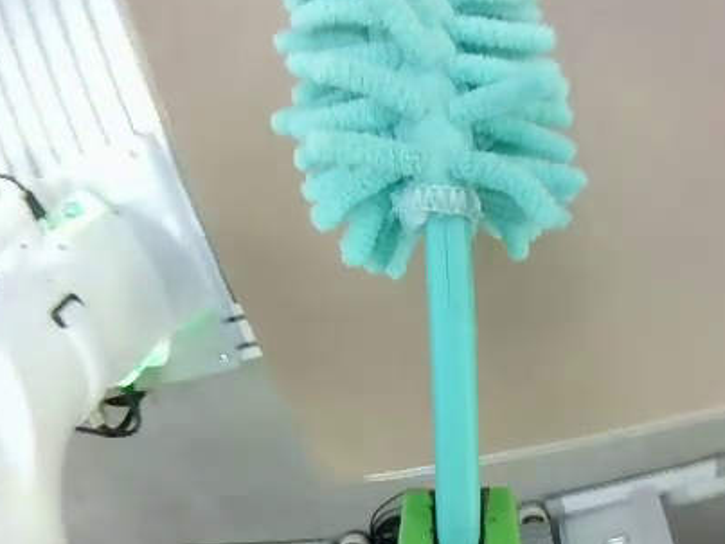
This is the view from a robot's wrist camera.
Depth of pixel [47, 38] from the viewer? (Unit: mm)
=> 523
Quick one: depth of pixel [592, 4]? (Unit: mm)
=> 338
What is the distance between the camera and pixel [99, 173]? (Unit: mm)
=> 562
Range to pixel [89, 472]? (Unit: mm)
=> 1850
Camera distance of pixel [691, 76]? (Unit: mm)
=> 344
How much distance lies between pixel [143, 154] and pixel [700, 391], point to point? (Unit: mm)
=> 500
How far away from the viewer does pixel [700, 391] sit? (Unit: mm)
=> 424
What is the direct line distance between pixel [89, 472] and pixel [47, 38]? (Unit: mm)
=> 1669
